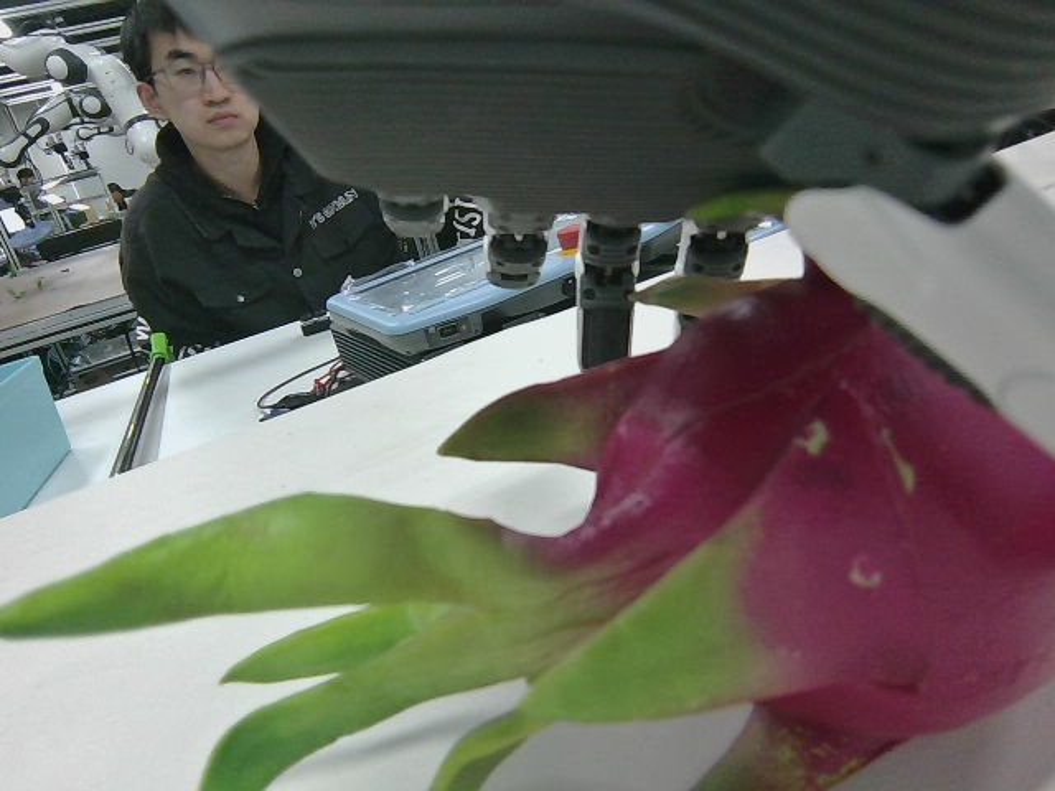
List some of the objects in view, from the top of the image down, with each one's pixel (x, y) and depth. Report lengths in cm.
blue gray plastic case: [399, 317], 59.7 cm
light blue box: [33, 439], 73.2 cm

